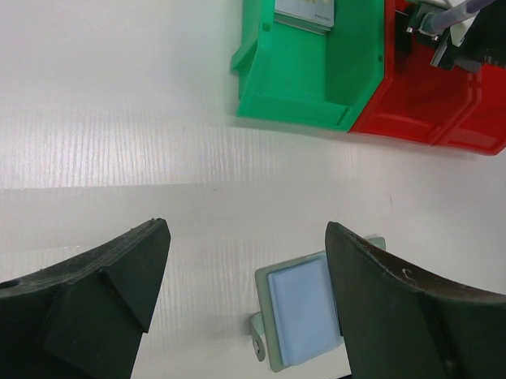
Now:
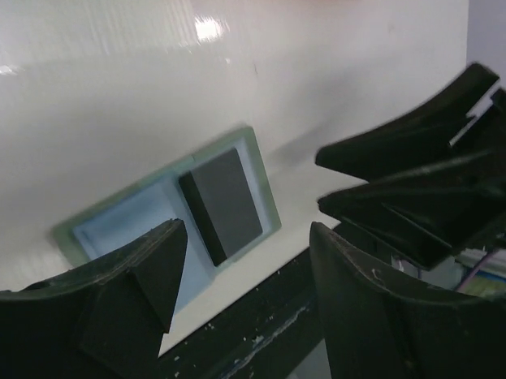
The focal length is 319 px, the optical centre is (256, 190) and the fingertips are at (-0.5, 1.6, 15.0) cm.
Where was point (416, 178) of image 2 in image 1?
out of view
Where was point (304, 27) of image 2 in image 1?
[431, 177]
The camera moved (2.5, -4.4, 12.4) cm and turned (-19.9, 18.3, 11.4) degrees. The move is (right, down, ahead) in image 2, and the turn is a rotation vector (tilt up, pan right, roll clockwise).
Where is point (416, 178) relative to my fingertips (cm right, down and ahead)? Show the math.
In image 1: out of view, so can't triangulate
Depth by eye ≈ 17.9 cm
Right of the camera = (x - centre x) · depth / focal length = (416 - 256) · 17.9 / 319 = 9.0 cm
Down from the camera = (y - centre y) · depth / focal length = (178 - 190) · 17.9 / 319 = -0.7 cm
Offset = (right, down, depth) - fingertips = (9.0, -0.7, 17.9) - (-0.5, 1.6, 15.0) = (9.5, -2.3, 2.9) cm
Between the fingers? no
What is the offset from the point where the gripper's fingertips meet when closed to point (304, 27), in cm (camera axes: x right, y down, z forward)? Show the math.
In image 1: (431, 177)
Lens distortion: small, but the point shifts too little to triangulate reliably
Depth by eye ≈ 29.2 cm
Right of the camera = (x - centre x) · depth / focal length = (304 - 256) · 29.2 / 319 = 4.4 cm
Down from the camera = (y - centre y) · depth / focal length = (27 - 190) · 29.2 / 319 = -14.9 cm
Offset = (right, down, depth) - fingertips = (4.4, -14.9, 29.2) - (-0.5, 1.6, 15.0) = (4.9, -16.5, 14.2) cm
Between the fingers? no
